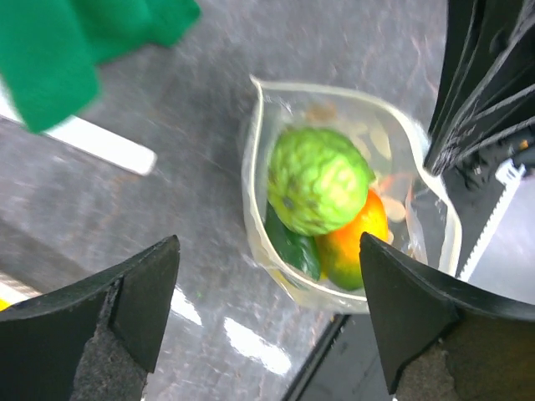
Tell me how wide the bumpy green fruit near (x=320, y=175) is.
6.7 centimetres.
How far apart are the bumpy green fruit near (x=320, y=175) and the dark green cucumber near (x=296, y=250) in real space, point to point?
8.0 centimetres.
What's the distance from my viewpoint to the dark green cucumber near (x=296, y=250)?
25.9 centimetres.
